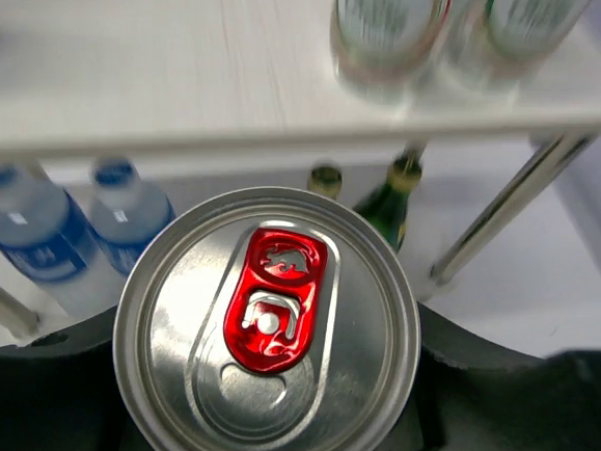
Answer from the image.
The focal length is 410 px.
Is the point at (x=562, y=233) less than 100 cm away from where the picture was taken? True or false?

true

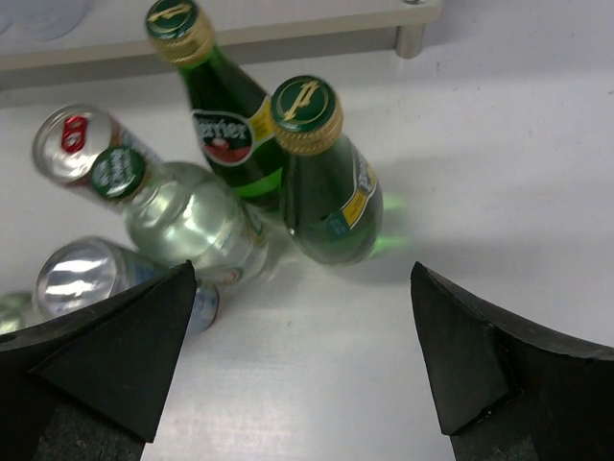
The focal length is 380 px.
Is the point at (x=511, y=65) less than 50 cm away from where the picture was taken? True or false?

true

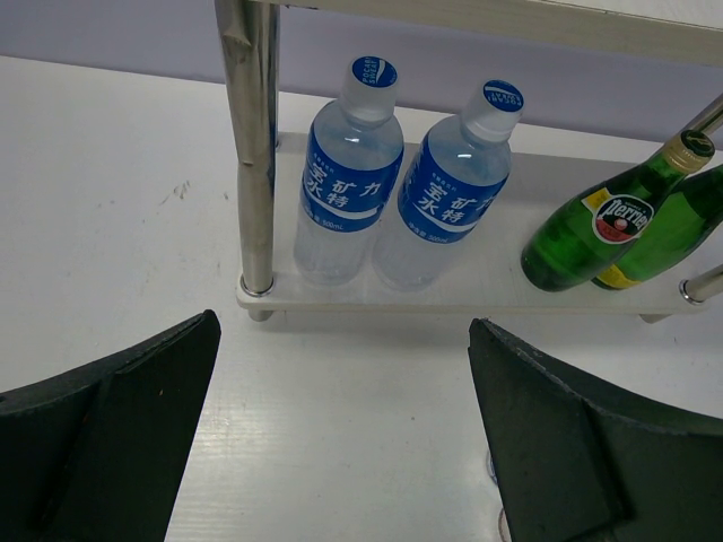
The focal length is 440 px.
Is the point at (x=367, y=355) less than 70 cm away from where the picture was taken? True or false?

true

